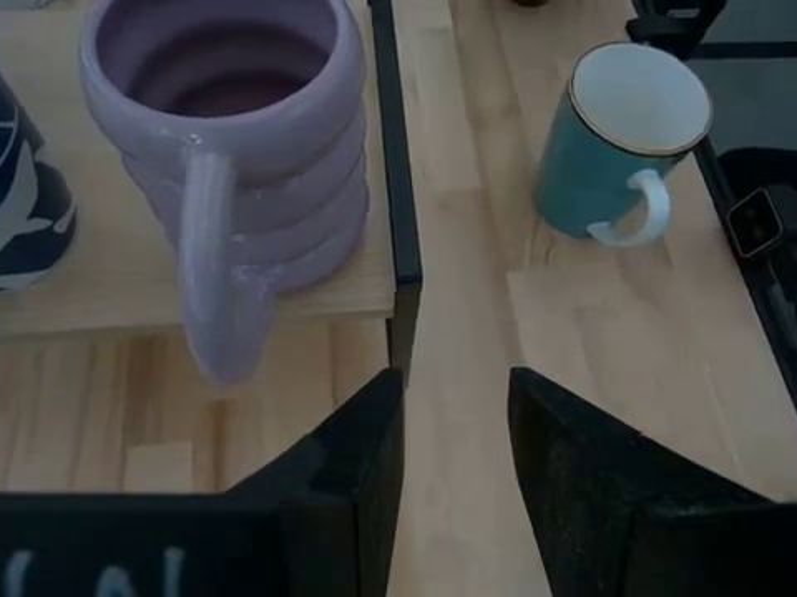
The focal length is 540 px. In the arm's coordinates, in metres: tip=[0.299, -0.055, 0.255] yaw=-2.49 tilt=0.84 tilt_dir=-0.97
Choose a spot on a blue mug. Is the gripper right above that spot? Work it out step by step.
Blue mug: at (631, 123)
Going straight down, the gripper lands at: (408, 529)
Error right in the image ≈ 0.134 m
Error up in the image ≈ 0.229 m
Image right, in the arm's axes = (cos(yaw), sin(yaw)) = (cos(-2.49), sin(-2.49)) = (-0.795, -0.606)
Image up, in the arm's axes = (-sin(yaw), cos(yaw)) = (0.606, -0.795)
Move = error right × image right + error up × image up = 0.134 × (-0.795, -0.606) + 0.229 × (0.606, -0.795) = (0.032, -0.263) m
Goal = tip + move = (0.299, -0.055) + (0.032, -0.263) = (0.331, -0.318) m
Distance to move = √(0.032² + (-0.263)²) = 0.265 m
Lined up (within 0.02 m)? 0.265 ≥ 0.02, so no
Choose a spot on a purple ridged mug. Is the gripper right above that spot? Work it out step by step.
Purple ridged mug: at (224, 77)
Going straight down, the gripper lands at: (408, 529)
Error right in the image ≈ -0.084 m
Error up in the image ≈ 0.143 m
Image right, in the arm's axes = (cos(yaw), sin(yaw)) = (cos(-2.49), sin(-2.49)) = (-0.795, -0.606)
Image up, in the arm's axes = (-sin(yaw), cos(yaw)) = (0.606, -0.795)
Move = error right × image right + error up × image up = -0.084 × (-0.795, -0.606) + 0.143 × (0.606, -0.795) = (0.153, -0.063) m
Goal = tip + move = (0.299, -0.055) + (0.153, -0.063) = (0.452, -0.118) m
Distance to move = √(0.153² + (-0.063)²) = 0.165 m
Lined up (within 0.02 m)? 0.165 ≥ 0.02, so no
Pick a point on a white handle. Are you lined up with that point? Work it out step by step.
White handle: at (646, 181)
Going straight down, the gripper lands at: (408, 529)
Error right in the image ≈ 0.147 m
Error up in the image ≈ 0.199 m
Image right, in the arm's axes = (cos(yaw), sin(yaw)) = (cos(-2.49), sin(-2.49)) = (-0.795, -0.606)
Image up, in the arm's axes = (-sin(yaw), cos(yaw)) = (0.606, -0.795)
Move = error right × image right + error up × image up = 0.147 × (-0.795, -0.606) + 0.199 × (0.606, -0.795) = (0.004, -0.247) m
Goal = tip + move = (0.299, -0.055) + (0.004, -0.247) = (0.303, -0.302) m
Distance to move = √(0.004² + (-0.247)²) = 0.247 m
Lined up (within 0.02 m)? 0.247 ≥ 0.02, so no
